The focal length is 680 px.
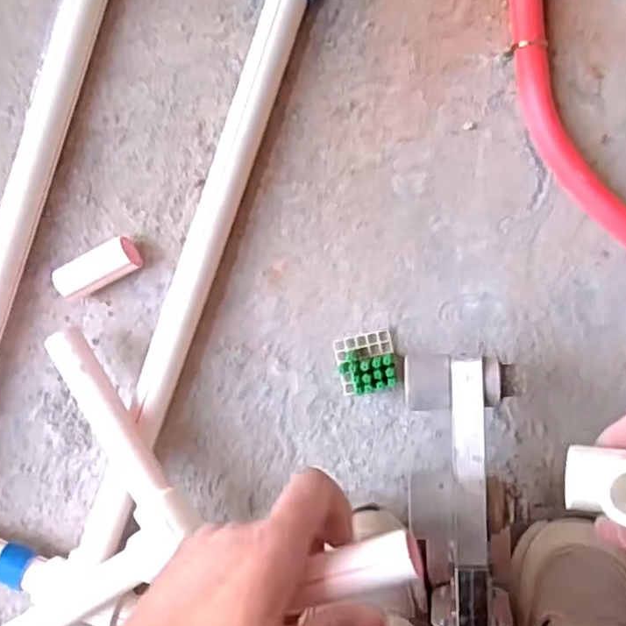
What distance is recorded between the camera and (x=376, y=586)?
1.049 feet

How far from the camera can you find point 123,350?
521mm

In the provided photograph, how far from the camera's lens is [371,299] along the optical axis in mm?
484

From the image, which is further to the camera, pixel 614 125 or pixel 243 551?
pixel 614 125

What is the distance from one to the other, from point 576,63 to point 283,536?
35.3 cm

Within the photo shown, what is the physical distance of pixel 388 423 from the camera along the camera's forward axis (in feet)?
1.601

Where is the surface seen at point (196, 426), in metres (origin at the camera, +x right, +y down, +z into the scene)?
(-0.086, 0.085, 0.514)

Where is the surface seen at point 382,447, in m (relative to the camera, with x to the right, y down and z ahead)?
(0.051, 0.098, 0.489)

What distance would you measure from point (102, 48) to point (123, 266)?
0.496 feet

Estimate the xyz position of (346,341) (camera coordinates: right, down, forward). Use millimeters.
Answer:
(24, 21, 484)

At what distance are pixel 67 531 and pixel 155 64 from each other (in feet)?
1.168

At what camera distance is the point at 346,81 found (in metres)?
0.479

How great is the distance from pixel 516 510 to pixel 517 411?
89 millimetres

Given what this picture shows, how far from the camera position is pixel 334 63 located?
0.479 metres

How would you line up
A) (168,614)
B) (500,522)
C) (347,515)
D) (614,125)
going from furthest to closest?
(614,125), (500,522), (347,515), (168,614)

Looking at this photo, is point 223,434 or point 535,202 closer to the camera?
point 535,202

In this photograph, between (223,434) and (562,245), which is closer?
(562,245)

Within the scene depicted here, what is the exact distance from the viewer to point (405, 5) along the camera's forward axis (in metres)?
0.469

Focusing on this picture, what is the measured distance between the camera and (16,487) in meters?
0.540

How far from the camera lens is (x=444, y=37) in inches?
18.32

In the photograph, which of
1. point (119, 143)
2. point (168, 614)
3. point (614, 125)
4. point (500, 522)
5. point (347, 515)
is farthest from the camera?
point (119, 143)

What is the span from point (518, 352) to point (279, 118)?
9.12 inches

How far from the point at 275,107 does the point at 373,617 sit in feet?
1.100
